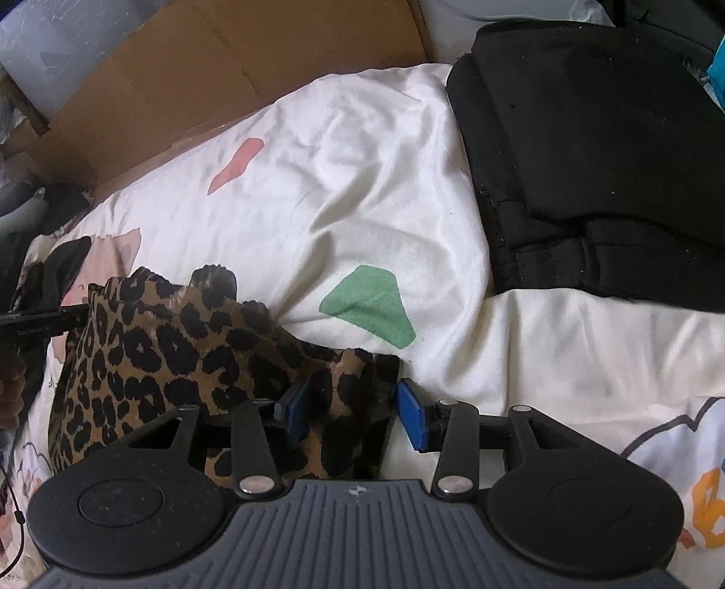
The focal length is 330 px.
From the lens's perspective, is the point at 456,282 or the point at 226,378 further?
the point at 456,282

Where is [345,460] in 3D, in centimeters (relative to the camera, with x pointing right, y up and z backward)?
(-0.5, -6.3, -13.1)

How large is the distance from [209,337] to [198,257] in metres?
0.150

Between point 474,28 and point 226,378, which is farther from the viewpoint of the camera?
point 474,28

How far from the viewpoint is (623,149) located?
0.123m

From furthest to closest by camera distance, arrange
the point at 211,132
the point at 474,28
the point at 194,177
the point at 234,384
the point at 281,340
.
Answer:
1. the point at 211,132
2. the point at 194,177
3. the point at 474,28
4. the point at 281,340
5. the point at 234,384

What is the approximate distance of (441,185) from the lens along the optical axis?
0.186 m

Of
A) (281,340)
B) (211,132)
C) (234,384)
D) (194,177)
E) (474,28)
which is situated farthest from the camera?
(211,132)

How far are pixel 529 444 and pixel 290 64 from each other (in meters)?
0.442

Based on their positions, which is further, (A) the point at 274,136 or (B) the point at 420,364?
(A) the point at 274,136

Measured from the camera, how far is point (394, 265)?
18.0cm

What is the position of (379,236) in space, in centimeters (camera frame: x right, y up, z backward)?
(1.2, 4.1, -19.0)

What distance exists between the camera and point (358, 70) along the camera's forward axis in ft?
1.081

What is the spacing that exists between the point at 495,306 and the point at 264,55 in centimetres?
39.9

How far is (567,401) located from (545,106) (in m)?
0.169

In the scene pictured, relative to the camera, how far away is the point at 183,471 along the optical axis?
55 mm

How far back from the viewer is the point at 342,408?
0.441 feet

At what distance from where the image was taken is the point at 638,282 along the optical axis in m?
0.120

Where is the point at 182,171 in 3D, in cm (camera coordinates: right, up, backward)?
(-21.9, 17.0, -35.6)

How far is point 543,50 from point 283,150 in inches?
9.62

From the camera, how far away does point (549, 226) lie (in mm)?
147

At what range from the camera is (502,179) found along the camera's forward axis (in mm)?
168

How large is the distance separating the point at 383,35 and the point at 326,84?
97 millimetres
